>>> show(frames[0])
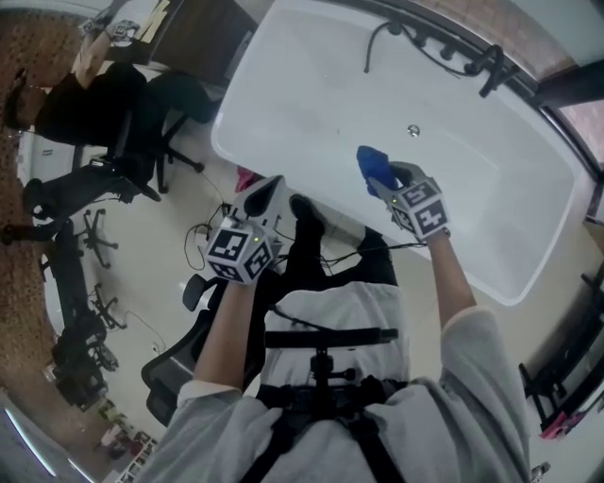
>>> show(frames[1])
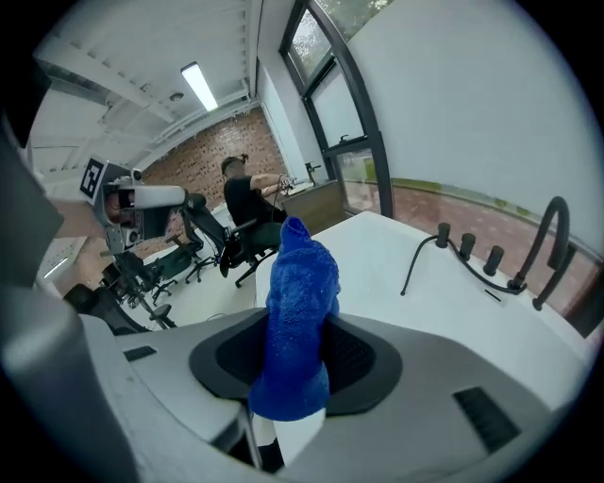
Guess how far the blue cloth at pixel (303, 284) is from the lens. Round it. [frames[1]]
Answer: 0.1 m
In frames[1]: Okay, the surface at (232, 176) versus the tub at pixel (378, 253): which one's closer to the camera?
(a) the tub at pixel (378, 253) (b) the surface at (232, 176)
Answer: (a)
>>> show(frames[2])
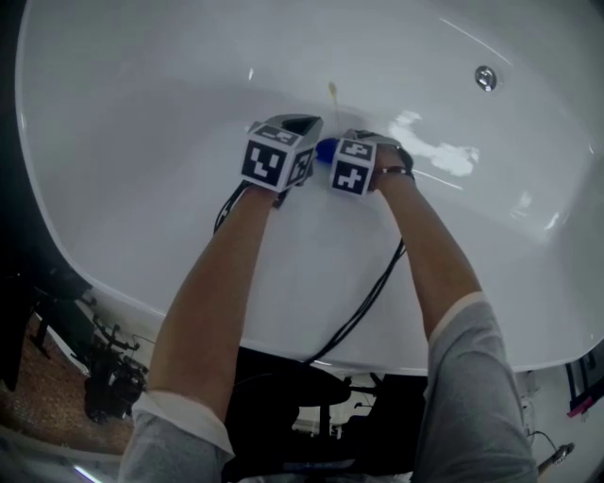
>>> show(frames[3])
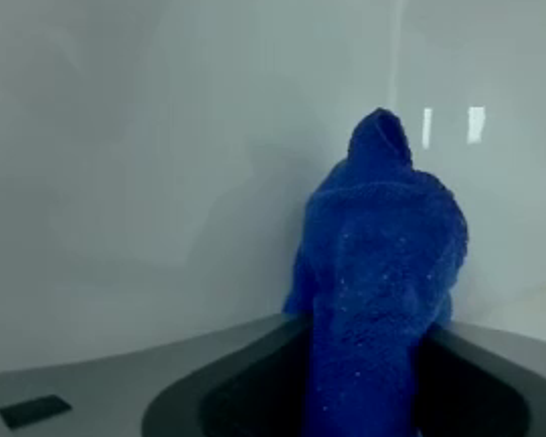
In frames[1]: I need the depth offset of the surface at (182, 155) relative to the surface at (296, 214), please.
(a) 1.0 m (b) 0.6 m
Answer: (a)
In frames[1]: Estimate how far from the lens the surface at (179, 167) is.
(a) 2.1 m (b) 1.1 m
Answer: (a)
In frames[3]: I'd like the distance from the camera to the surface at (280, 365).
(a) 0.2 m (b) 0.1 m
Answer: (b)
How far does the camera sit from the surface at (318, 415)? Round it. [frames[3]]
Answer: 0.1 m
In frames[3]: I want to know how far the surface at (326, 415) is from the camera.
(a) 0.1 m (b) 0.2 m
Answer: (a)
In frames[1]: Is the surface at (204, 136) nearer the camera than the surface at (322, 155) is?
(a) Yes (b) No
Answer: (b)
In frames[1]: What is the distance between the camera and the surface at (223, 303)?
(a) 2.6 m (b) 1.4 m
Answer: (b)
